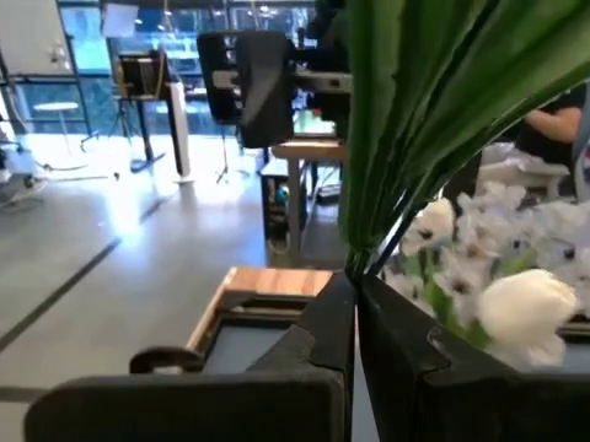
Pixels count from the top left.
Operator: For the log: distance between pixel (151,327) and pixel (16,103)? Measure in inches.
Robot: about 142.0 in
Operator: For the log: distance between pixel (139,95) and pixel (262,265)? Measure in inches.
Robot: about 88.5 in
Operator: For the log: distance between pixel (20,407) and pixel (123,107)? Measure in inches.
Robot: about 134.7 in
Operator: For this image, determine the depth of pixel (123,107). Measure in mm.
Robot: about 4279 mm
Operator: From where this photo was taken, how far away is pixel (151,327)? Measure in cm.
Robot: about 194.0 cm
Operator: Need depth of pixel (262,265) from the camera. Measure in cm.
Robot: about 245.1 cm
